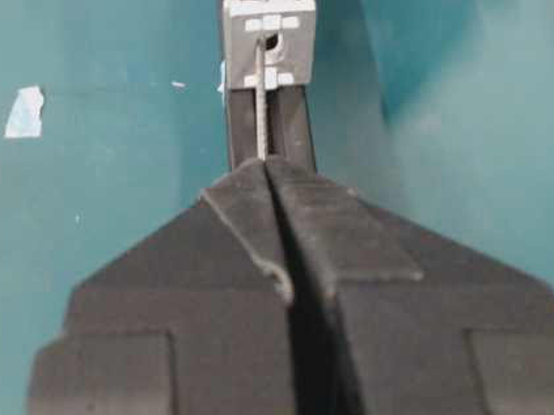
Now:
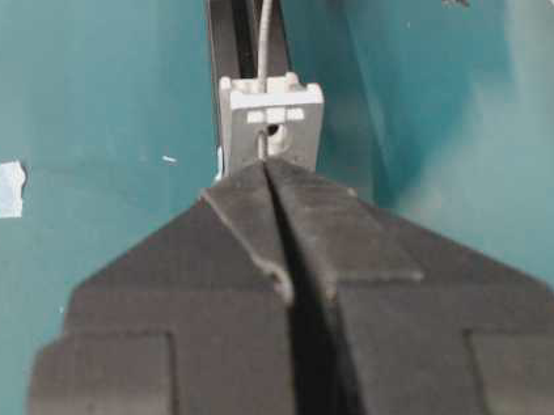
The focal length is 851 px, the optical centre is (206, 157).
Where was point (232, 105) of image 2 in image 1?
[231, 13]
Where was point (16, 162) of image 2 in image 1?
[35, 88]
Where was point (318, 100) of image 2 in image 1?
[311, 7]
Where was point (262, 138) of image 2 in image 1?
[260, 48]
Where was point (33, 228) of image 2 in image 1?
[51, 147]
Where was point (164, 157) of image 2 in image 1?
[173, 83]
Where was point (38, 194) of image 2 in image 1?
[56, 117]
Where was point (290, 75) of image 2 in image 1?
out of view
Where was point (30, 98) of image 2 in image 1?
[48, 30]
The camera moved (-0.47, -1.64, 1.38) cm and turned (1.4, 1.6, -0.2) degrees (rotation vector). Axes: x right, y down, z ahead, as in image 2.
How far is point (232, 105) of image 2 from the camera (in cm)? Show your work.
Same point in image 1: (231, 13)
Lens distortion: small
Without the rotation = (231, 13) rotated by (-1.4, -1.6, 0.2) degrees = (208, 34)
Parallax in y = 34 − 105 = -71 px
Pixels from centre = 34 − 157 = -123 px
Depth = (focal length × move down − pixels from centre × move ahead) ÷ parallax = (851 × (-1.64) − (-123) × 1.38) ÷ (-71) = (-1395.64 − (-169.74)) ÷ (-71) = -1225.9 ÷ (-71) = 17.3 cm
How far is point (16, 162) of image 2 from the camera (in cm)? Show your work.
Same point in image 1: (35, 88)
Lens distortion: small
Without the rotation = (35, 88) rotated by (-1.4, -1.6, 0.2) degrees = (11, 108)
Parallax in y = 108 − 162 = -54 px
Pixels from centre = 108 − 157 = -49 px
Depth = (focal length × move down − pixels from centre × move ahead) ÷ parallax = (851 × (-1.64) − (-49) × 1.38) ÷ (-54) = (-1395.64 − (-67.62)) ÷ (-54) = -1328.02 ÷ (-54) = 24.6 cm
